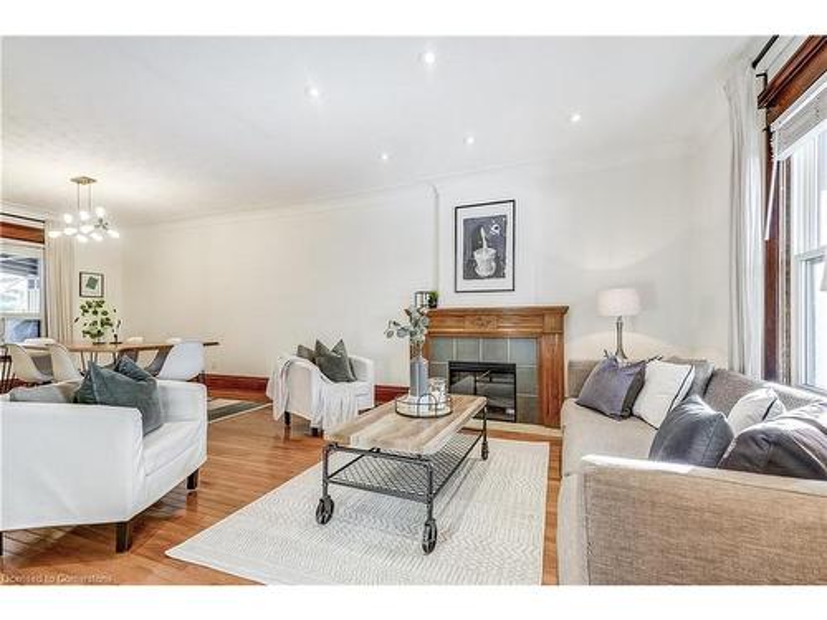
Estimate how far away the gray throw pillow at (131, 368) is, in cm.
223.6
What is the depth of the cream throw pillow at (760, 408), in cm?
147.9
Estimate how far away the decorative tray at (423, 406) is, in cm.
246.1
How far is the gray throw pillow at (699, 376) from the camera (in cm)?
235.8
